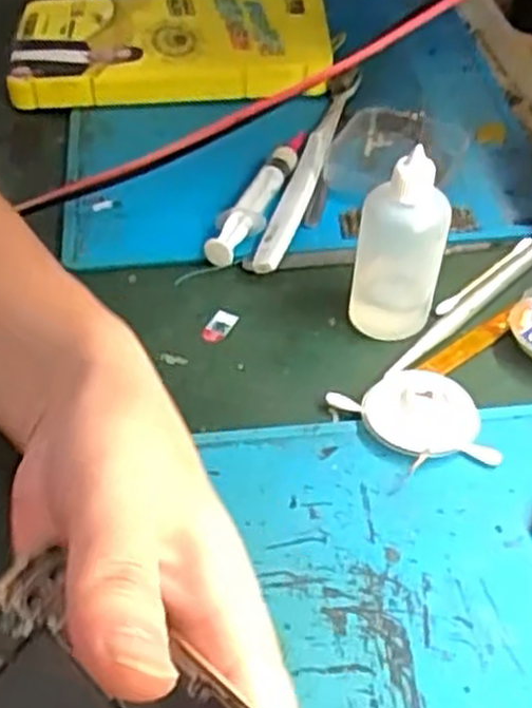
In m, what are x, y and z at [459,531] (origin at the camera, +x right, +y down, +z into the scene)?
(0.071, 0.065, 0.308)

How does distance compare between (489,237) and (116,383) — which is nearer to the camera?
(116,383)

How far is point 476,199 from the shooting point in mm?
448

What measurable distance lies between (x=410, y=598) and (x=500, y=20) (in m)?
0.396

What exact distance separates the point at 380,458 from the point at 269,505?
0.049m

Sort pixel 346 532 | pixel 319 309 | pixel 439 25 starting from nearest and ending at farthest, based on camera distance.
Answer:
pixel 346 532, pixel 319 309, pixel 439 25

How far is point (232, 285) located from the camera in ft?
1.338

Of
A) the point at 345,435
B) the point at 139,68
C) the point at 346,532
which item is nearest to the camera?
the point at 346,532

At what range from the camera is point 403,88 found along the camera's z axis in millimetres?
537

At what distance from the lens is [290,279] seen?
0.412 metres

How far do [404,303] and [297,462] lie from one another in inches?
3.61

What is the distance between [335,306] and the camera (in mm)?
399

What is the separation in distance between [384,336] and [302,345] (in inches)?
1.44

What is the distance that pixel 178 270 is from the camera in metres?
0.415

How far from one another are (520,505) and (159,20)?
0.381m

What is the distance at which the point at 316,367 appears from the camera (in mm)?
371

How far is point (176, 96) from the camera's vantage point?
49.8 cm

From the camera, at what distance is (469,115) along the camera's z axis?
0.510m

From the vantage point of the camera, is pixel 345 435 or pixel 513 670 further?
pixel 345 435

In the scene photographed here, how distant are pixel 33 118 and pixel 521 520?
0.361 metres

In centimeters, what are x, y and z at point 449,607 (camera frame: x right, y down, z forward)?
(6.3, 8.7, 28.6)

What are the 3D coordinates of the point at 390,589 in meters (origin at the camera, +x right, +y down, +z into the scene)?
(0.043, 0.082, 0.291)

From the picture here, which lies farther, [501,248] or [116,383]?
[501,248]
